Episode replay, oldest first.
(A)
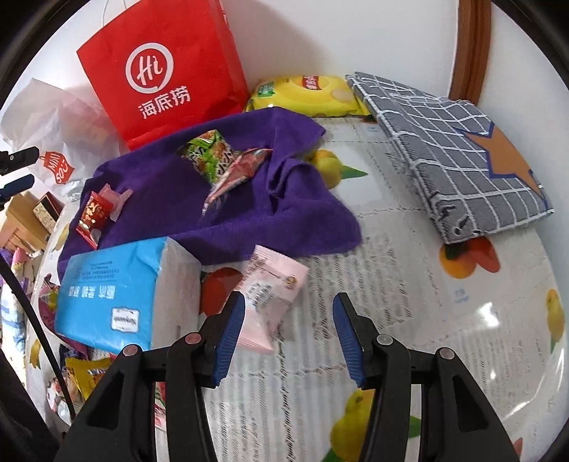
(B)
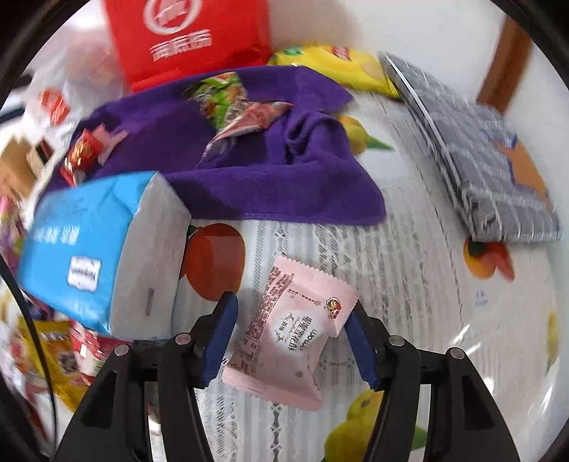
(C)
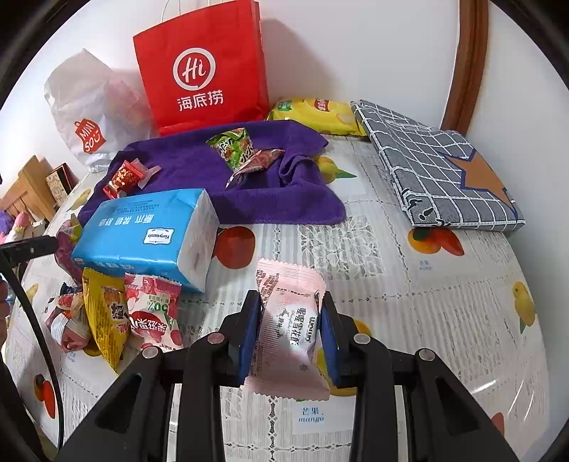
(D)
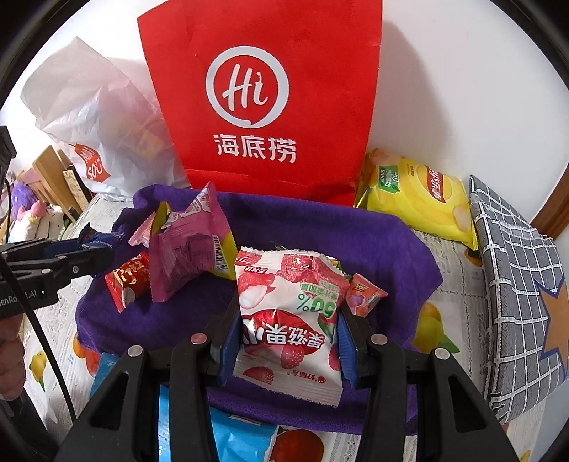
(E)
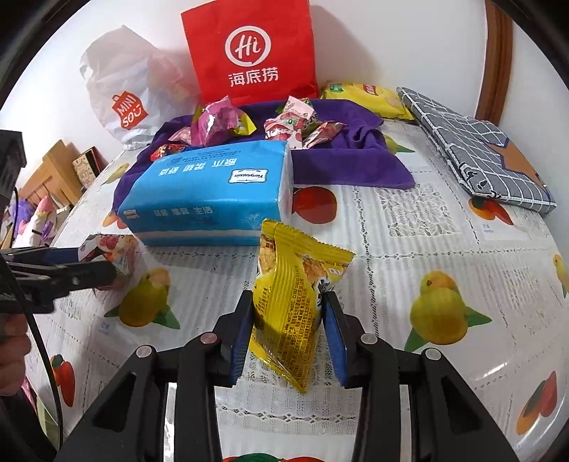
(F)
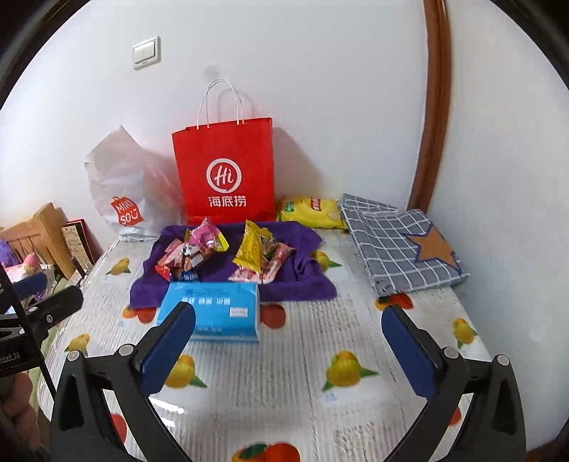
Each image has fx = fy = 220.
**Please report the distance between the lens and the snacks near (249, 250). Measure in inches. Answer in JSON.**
{"value_in": 15.4}

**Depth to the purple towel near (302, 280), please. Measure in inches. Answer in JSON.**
{"value_in": 15.3}

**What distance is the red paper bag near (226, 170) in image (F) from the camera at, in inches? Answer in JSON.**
{"value_in": 18.2}

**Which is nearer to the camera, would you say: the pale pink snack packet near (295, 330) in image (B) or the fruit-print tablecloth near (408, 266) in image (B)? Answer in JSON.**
{"value": "pale pink snack packet"}

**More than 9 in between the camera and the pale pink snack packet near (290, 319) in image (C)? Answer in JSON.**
{"value": false}

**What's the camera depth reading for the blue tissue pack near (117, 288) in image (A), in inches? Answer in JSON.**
{"value_in": 4.4}

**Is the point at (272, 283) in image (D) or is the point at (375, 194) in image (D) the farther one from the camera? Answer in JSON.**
{"value": "point at (375, 194) in image (D)"}

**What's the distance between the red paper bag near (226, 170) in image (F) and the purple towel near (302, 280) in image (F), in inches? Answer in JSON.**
{"value_in": 11.5}

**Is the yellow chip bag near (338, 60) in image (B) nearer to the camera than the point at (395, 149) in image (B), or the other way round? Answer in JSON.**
{"value": "point at (395, 149) in image (B)"}

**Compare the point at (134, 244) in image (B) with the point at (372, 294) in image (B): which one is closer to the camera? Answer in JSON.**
{"value": "point at (134, 244) in image (B)"}

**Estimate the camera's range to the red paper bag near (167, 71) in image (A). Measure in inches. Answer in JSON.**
{"value_in": 7.7}

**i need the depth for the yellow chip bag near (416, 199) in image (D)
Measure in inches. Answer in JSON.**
{"value_in": 9.0}

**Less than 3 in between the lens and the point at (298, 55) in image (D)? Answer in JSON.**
{"value": false}

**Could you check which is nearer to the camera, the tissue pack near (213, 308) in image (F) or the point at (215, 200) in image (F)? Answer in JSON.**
{"value": "tissue pack near (213, 308) in image (F)"}

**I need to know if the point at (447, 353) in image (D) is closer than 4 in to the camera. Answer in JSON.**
{"value": true}

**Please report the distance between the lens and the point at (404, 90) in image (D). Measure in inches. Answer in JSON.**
{"value_in": 8.0}

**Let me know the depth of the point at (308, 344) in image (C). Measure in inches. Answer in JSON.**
{"value_in": 3.9}

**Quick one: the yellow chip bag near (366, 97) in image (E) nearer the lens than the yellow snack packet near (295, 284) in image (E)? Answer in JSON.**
{"value": false}

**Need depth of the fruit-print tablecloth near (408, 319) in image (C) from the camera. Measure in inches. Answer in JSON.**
{"value_in": 6.4}

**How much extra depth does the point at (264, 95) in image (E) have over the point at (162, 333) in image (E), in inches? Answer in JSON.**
{"value_in": 8.0}

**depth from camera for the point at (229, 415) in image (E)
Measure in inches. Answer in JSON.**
{"value_in": 4.0}

